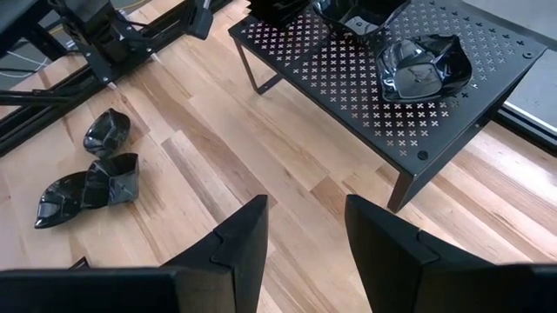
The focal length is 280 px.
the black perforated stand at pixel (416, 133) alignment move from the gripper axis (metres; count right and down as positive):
[0.122, 0.022]
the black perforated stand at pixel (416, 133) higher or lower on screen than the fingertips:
higher
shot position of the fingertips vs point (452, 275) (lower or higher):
higher
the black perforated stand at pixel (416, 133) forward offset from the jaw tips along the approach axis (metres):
0.178
